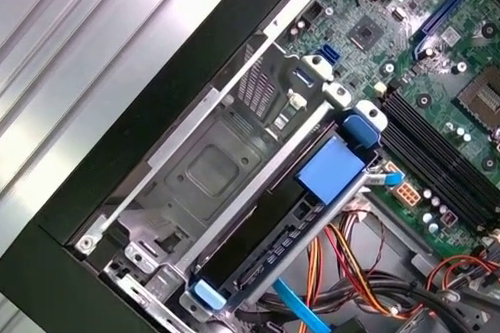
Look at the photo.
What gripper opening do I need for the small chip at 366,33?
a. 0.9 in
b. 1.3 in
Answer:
a.
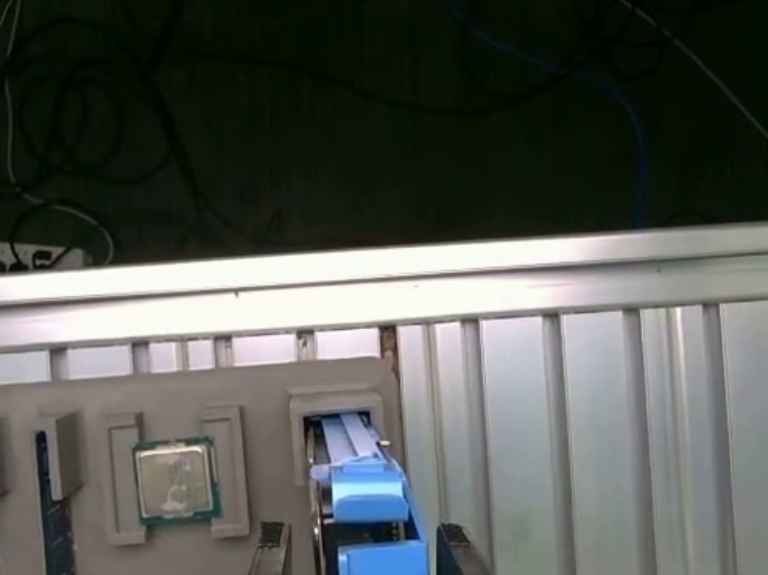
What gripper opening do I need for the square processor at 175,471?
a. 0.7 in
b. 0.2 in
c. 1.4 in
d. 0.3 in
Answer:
c.
